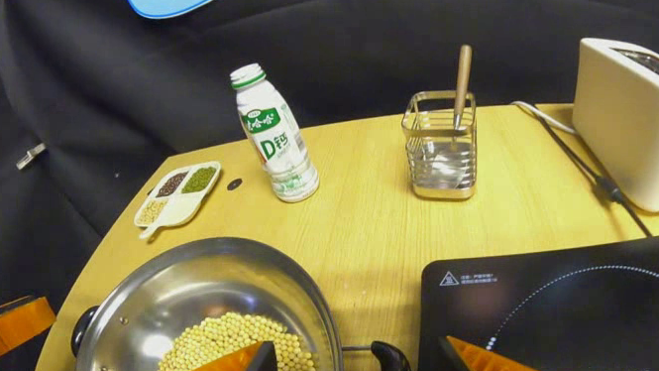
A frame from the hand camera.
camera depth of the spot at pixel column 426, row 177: 14 in
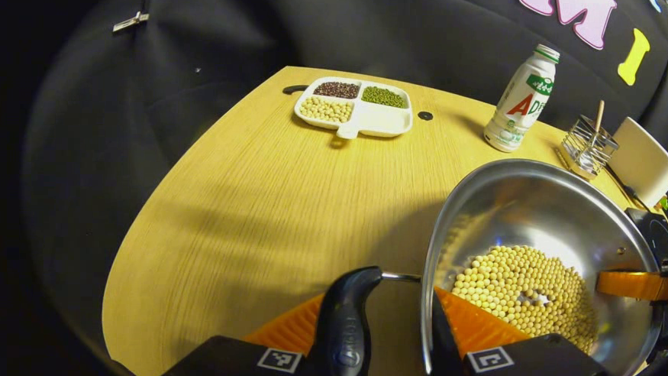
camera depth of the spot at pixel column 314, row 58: 19 in
